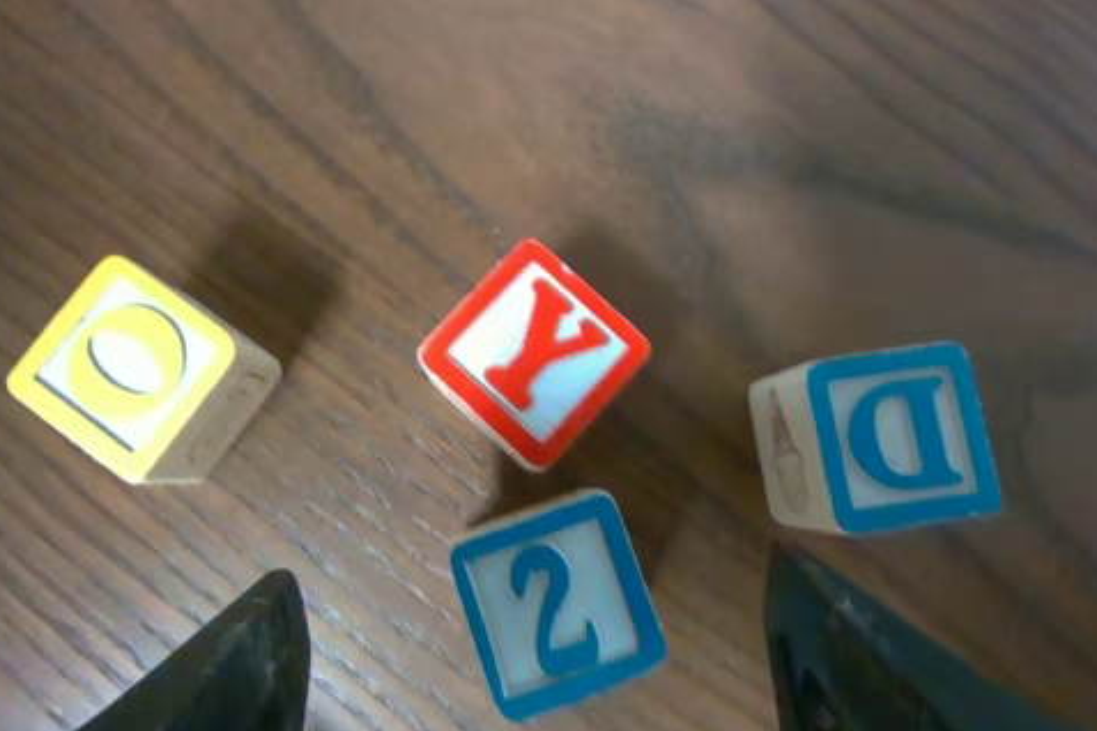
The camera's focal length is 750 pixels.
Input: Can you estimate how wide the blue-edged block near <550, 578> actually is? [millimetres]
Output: 29 mm.
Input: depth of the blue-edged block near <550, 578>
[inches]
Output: 4.8 in.
